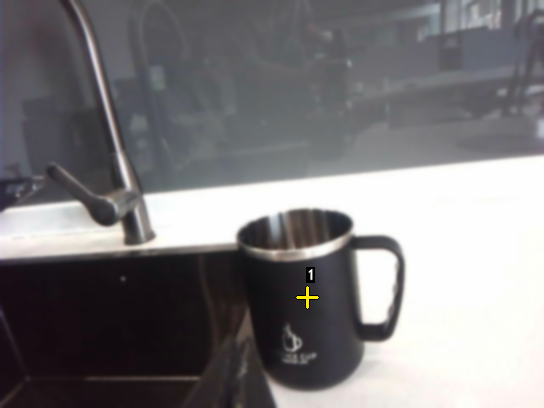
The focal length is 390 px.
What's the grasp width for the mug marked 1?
roughly 0.108 metres
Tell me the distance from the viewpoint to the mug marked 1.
roughly 0.246 metres
